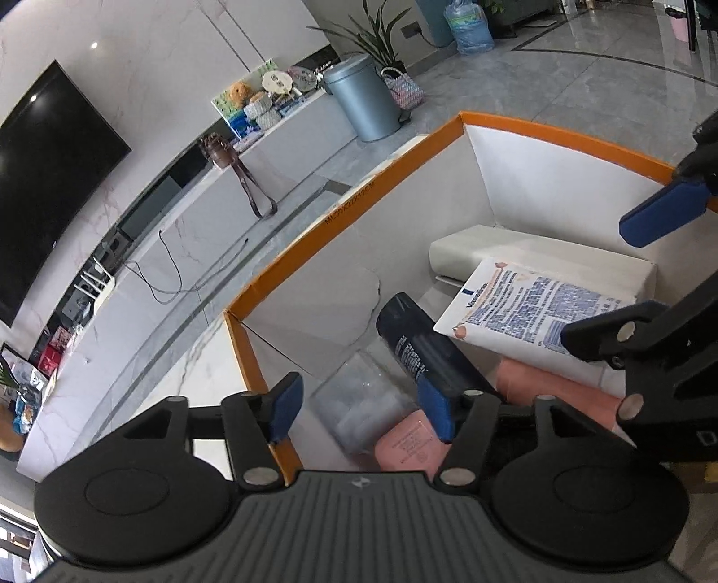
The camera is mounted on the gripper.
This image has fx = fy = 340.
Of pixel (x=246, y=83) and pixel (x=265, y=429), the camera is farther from pixel (x=246, y=83).
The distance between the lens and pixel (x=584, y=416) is 7 centimeters.
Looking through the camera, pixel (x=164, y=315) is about 146 centimeters away.
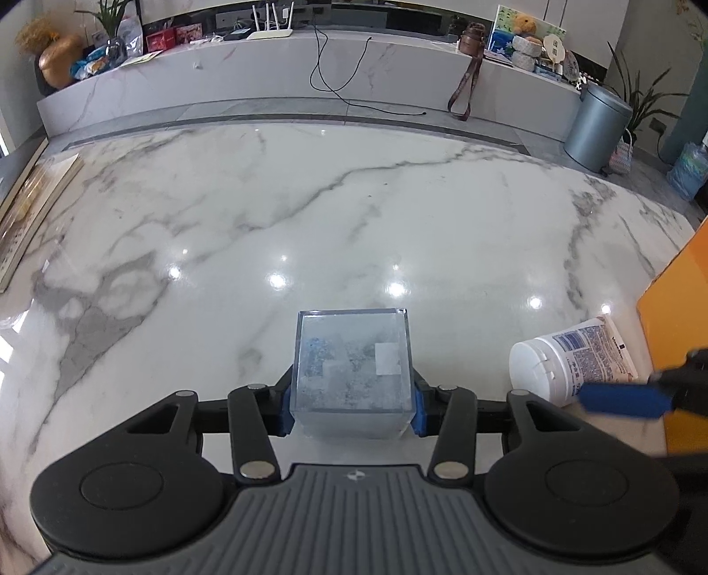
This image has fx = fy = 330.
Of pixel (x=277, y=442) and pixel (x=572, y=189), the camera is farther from pixel (x=572, y=189).
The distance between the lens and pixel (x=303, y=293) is 20 centimeters.
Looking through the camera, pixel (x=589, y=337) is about 17 centimeters away.
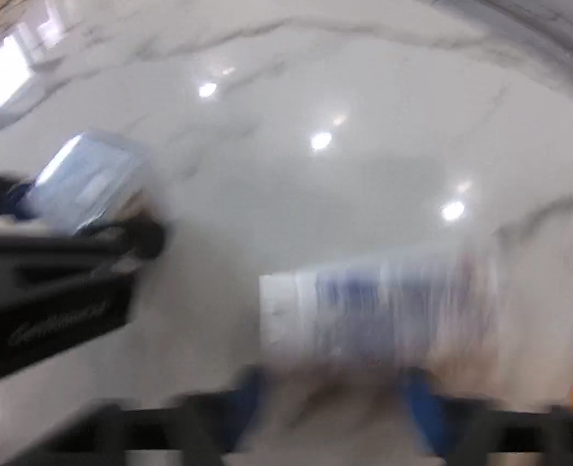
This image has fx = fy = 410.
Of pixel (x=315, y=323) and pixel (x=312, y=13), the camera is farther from pixel (x=312, y=13).
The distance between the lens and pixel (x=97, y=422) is 8 centimeters.
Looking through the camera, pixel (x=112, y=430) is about 7 centimeters away.
